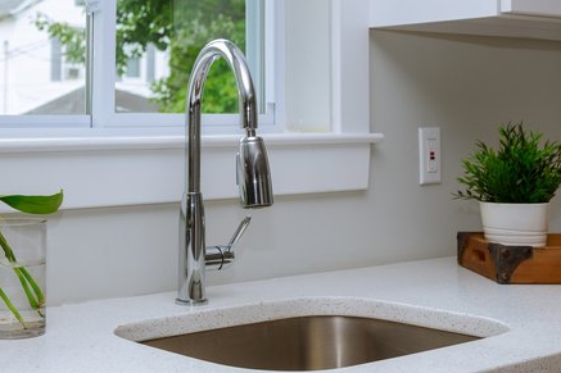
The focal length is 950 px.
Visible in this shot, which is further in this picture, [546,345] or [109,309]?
[109,309]

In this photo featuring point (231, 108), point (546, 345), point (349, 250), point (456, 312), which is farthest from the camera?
point (231, 108)

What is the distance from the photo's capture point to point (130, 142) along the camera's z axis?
1.53m

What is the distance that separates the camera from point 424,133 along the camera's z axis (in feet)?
6.60

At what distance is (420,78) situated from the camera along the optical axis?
6.58 ft

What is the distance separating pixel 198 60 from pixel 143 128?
0.93 feet

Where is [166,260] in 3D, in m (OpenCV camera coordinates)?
(-0.20, 0.13, 1.62)

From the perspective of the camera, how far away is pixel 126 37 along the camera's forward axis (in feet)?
7.42

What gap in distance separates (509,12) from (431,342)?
1.95 ft

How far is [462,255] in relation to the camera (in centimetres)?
188

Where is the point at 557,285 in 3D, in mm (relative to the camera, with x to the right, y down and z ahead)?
(492, 175, 1682)

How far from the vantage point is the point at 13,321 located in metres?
1.27

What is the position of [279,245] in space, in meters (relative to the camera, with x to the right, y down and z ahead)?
(0.00, 0.11, 1.77)

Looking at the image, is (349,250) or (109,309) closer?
(109,309)

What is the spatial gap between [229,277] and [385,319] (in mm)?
318

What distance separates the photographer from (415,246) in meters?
2.01

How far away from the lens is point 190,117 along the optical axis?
1.48m

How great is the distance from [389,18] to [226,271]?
1.97ft

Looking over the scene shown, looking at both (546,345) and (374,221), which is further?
(374,221)

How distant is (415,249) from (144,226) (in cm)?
67

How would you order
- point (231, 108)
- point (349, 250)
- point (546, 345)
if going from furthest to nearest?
point (231, 108)
point (349, 250)
point (546, 345)

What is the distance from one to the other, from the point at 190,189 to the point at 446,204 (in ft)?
2.52

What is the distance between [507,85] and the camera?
7.16 feet
